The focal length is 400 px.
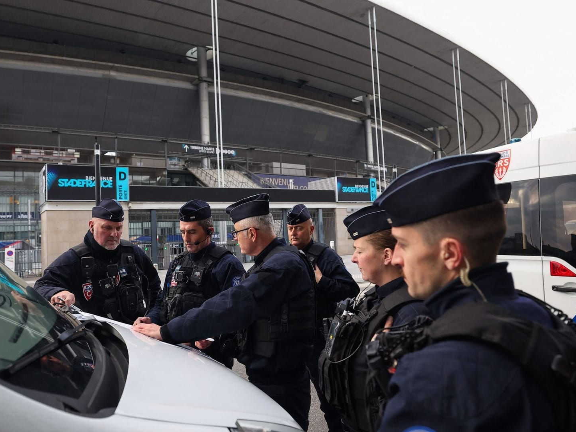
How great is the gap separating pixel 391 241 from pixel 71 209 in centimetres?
1384

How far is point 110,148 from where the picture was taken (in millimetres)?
23730

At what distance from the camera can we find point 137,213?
1469cm

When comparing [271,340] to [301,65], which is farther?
[301,65]

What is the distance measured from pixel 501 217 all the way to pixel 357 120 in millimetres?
33406

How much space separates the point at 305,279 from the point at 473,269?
1.54 metres

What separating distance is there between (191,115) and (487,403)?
86.8ft

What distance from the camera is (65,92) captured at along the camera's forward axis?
21.4m

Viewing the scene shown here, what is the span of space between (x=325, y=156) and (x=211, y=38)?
505 inches

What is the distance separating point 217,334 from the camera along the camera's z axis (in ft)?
6.69

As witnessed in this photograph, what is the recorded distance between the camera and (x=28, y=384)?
0.98 metres

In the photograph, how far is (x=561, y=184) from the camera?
12.7ft

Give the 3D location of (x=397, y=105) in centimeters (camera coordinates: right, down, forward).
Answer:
(940, -958, 3561)

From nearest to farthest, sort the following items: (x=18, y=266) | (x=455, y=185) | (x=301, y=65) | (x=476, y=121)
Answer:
(x=455, y=185)
(x=18, y=266)
(x=301, y=65)
(x=476, y=121)

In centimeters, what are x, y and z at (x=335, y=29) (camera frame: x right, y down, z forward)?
(274, -1101, 2396)

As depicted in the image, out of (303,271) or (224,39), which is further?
(224,39)

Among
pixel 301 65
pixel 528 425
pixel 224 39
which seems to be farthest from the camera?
pixel 301 65

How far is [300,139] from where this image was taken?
30.9 metres

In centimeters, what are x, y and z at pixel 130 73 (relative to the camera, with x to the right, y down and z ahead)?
(-926, -833, 2263)

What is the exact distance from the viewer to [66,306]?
7.94ft

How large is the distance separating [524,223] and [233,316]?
3.34m

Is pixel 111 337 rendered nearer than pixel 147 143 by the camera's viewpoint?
Yes

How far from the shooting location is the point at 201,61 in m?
24.1
